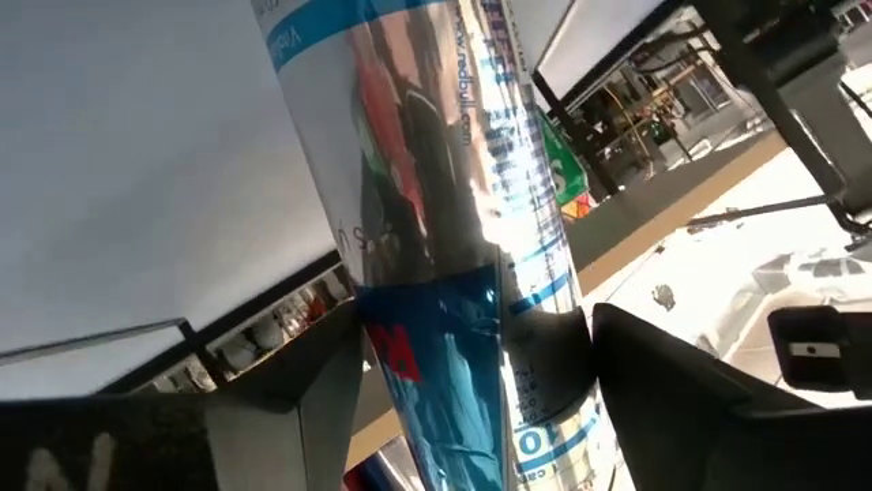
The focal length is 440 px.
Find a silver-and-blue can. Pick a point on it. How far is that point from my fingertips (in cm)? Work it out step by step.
Where the fingertips would meet: pixel (482, 323), depth ≈ 10.9 cm
Silver-and-blue can: pixel (403, 77), depth ≈ 7.8 cm
Ahead = object depth − fingertip depth = 7.8 − 10.9 = -3.1 cm
Right of the fingertips ≈ -1.7 cm
Down from the fingertips ≈ -4.9 cm
Straight-line distance = √(ahead² + right² + down²) = √((-3.1)² + (-1.7)² + (-4.9)²) = 6.0 cm
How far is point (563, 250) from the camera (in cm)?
9.4
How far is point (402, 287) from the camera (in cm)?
8.6
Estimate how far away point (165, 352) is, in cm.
46.8
